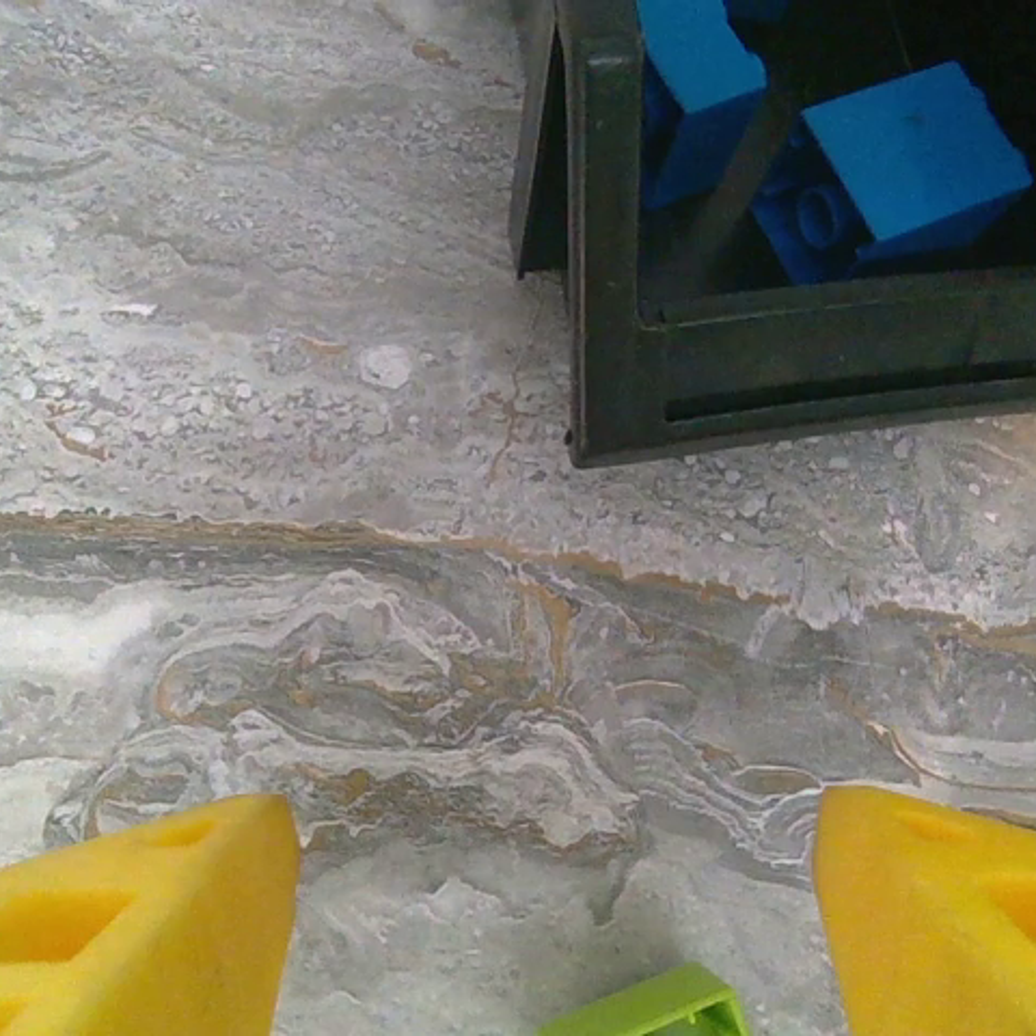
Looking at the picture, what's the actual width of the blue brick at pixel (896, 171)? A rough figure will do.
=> 3cm
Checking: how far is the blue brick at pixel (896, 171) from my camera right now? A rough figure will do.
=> 16cm
